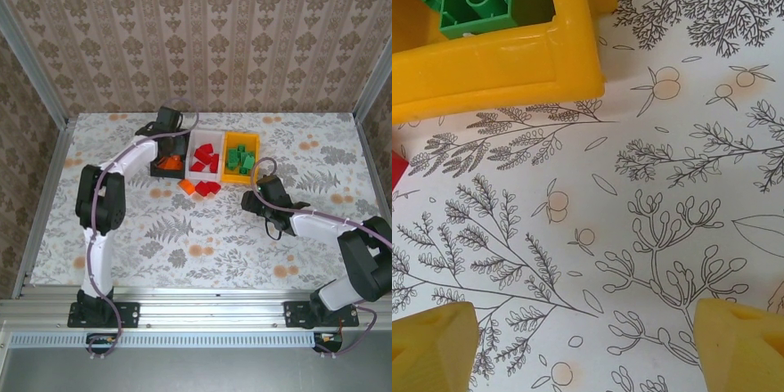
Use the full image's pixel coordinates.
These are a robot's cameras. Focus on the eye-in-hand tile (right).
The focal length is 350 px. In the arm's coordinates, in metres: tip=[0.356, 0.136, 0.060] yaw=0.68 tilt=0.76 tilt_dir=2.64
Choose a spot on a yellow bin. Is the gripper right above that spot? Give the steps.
Yellow bin: pixel (473, 72)
Going straight down, the gripper lands at: (625, 302)
Error right in the image ≈ -0.045 m
Error up in the image ≈ 0.087 m
Image right, in the arm's axes = (cos(yaw), sin(yaw)) = (cos(0.68), sin(0.68)) = (0.778, 0.629)
Image up, in the arm's axes = (-sin(yaw), cos(yaw)) = (-0.629, 0.778)
Move = error right × image right + error up × image up = -0.045 × (0.778, 0.629) + 0.087 × (-0.629, 0.778) = (-0.090, 0.039) m
Goal = tip + move = (0.356, 0.136) + (-0.090, 0.039) = (0.266, 0.175) m
Length of the move = √((-0.090)² + 0.039²) = 0.098 m
Lined up (within 0.02 m)? 0.098 ≥ 0.02, so no
